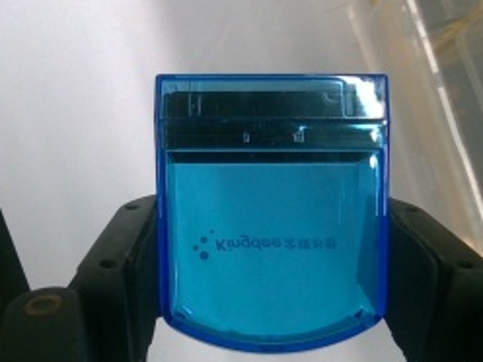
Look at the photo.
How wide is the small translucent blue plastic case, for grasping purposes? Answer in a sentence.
A gripper closing on the small translucent blue plastic case needs an opening of about 1.9 in.
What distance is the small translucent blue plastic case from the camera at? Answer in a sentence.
The camera is separated from the small translucent blue plastic case by 3.4 in.
